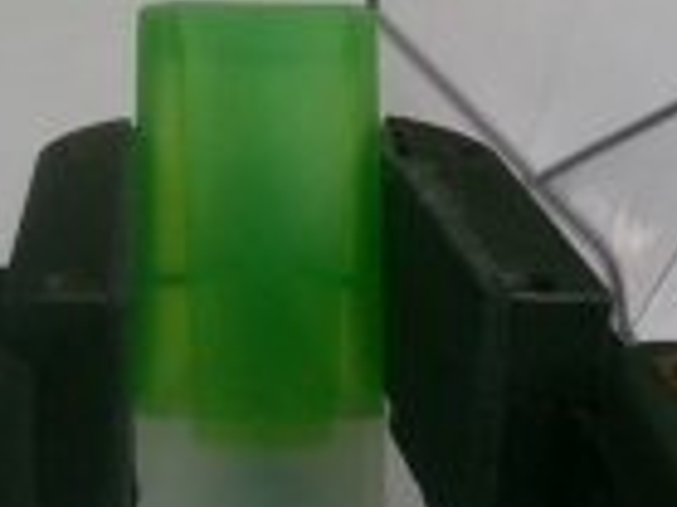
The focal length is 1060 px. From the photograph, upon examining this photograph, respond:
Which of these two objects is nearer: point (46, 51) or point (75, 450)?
point (75, 450)

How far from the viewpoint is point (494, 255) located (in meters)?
0.08

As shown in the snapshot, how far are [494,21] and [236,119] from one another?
0.25 metres

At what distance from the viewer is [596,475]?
0.07 meters

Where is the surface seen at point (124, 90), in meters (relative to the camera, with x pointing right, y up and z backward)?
(-0.061, 0.047, -0.295)

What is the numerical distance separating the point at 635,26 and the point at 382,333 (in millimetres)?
261

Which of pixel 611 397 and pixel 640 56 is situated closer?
pixel 611 397

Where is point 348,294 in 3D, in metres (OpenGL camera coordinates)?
(0.000, -0.003, -0.088)

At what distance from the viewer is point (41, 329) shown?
7.0 cm

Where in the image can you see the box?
(650, 85)

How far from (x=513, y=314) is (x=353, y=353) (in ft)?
0.06

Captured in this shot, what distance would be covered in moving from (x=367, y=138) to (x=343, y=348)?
0.02m

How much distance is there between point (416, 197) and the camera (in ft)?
0.28

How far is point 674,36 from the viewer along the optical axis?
1.064 feet

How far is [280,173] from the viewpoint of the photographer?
0.288 ft

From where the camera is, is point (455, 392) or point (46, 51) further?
point (46, 51)

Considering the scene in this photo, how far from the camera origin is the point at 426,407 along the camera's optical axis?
0.279ft

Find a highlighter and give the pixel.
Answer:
(255, 114)

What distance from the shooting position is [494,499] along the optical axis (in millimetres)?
78
